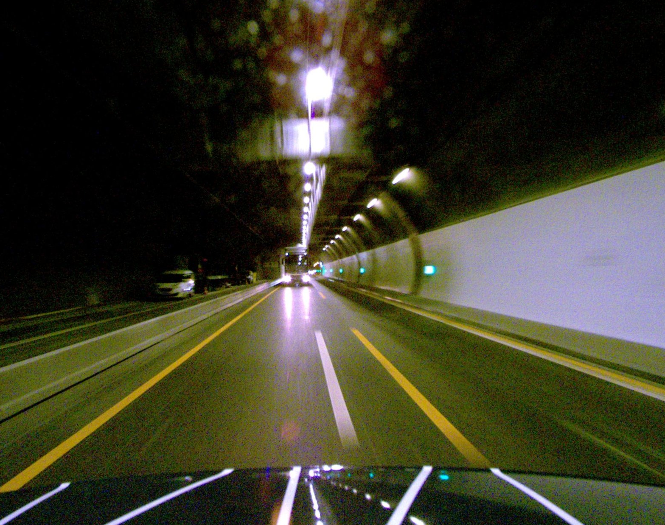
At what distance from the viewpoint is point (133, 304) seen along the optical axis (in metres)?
20.0

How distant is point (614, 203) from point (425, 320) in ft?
19.1

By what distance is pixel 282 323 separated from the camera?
40.1 ft

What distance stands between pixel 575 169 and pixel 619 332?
3.28 m

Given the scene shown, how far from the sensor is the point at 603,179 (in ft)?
25.6

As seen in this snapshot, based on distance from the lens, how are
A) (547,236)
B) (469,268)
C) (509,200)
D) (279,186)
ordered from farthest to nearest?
(279,186)
(469,268)
(509,200)
(547,236)

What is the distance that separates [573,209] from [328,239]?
41281mm

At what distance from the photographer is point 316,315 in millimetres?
14148

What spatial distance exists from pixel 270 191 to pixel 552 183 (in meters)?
24.7

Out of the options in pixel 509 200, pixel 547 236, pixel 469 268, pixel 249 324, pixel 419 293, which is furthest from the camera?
pixel 419 293

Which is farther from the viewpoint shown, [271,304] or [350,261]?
[350,261]

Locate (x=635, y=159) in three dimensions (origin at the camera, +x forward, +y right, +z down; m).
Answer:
(7.12, 5.08, -1.73)

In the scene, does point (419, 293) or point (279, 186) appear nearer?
point (419, 293)

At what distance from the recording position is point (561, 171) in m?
8.70

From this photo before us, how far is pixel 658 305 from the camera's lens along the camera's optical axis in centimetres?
693

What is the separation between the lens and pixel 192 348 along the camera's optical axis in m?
8.29

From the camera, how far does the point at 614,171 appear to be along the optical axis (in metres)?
7.50

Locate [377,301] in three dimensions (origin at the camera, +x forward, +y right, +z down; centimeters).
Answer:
(1921, 211, 193)

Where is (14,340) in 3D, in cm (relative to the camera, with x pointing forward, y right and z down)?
(973, -872, 212)

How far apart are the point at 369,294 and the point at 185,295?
36.9 feet

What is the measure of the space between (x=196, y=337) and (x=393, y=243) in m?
16.7

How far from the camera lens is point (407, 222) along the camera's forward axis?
20.1 m

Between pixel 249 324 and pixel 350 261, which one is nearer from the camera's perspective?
pixel 249 324
